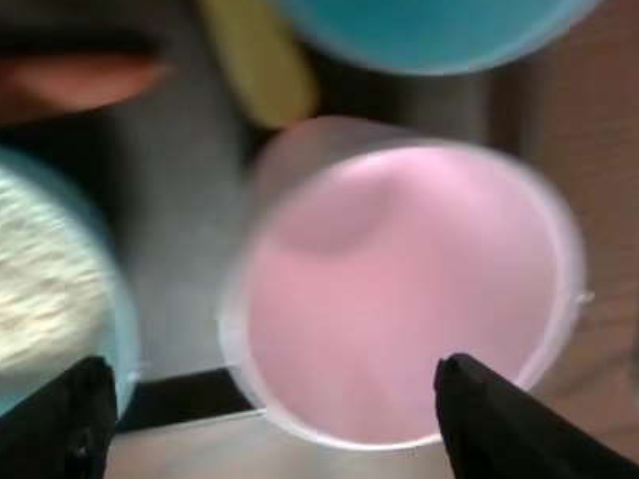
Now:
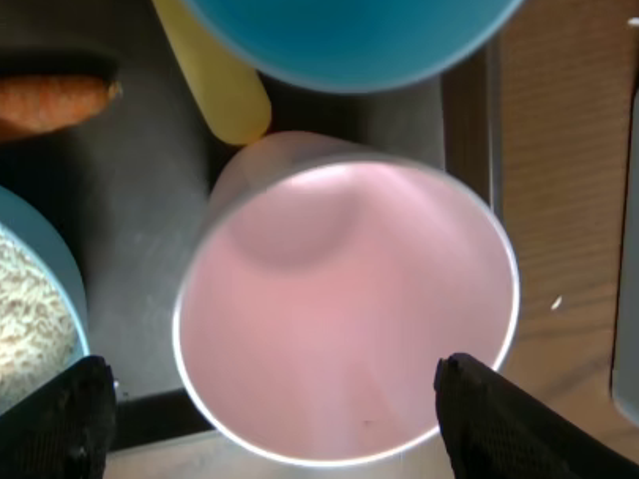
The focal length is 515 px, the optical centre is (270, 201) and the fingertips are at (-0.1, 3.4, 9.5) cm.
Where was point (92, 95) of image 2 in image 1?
[133, 75]
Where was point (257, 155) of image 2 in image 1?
[301, 139]
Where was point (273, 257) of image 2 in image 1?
[311, 244]
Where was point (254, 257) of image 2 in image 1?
[294, 244]
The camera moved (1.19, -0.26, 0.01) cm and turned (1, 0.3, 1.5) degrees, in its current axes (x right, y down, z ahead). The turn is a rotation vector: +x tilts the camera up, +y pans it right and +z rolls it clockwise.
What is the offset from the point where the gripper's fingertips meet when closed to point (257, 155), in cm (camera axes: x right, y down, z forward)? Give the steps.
Same point in image 1: (301, 139)
Lens distortion: small
With the camera's turn undone = (301, 139) rotated by (-1, -0.3, -1.5) degrees = (297, 147)
Parallax in x = 297 - 257 = 40 px
Pixels from centre = 297 - 270 = 27 px
Depth = (focal length * move right - pixels from centre * move ahead) / parallax = (515 * 1.19 - 27 * 0.01) / 40 = (612.85 - 0.27) / 40 = 612.58 / 40 = 15.3 cm
Right of the camera = (x - centre x) * depth / focal length = (257 - 270) * 15.3 / 515 = -0.4 cm
Down from the camera = (y - centre y) * depth / focal length = (155 - 201) * 15.3 / 515 = -1.4 cm
From the fingertips = (right, down, depth) - fingertips = (-0.4, -1.4, 15.3) - (-0.1, 3.4, 9.5) = (-0.3, -4.8, 5.8) cm
Would closing now pinch that exact spot? no
